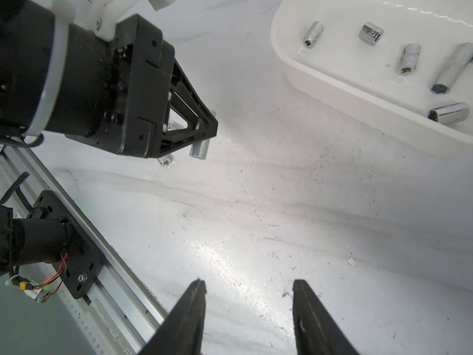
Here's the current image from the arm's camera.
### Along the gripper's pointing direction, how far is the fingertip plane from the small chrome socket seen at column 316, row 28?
About 25.7 centimeters.

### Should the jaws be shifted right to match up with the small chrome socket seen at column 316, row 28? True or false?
True

